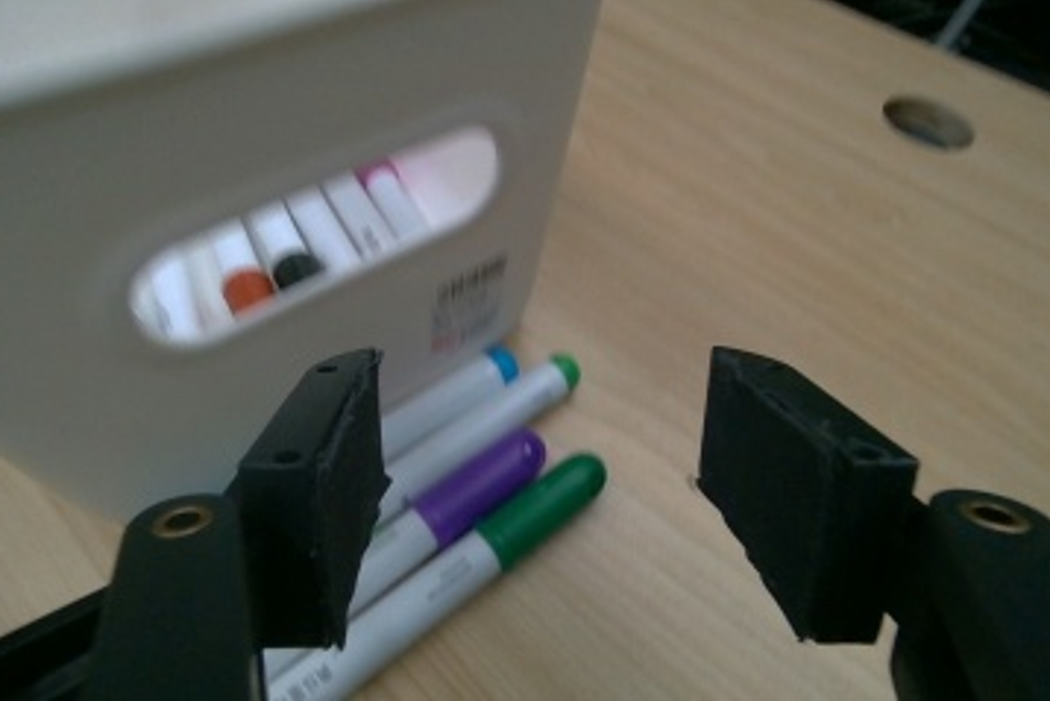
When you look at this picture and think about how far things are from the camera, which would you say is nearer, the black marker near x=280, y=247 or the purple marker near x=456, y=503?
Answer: the purple marker
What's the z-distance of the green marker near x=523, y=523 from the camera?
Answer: 18.9 centimetres
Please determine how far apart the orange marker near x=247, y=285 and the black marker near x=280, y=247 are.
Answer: 2.2 centimetres
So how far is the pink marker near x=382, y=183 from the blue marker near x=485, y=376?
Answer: 9.6 centimetres
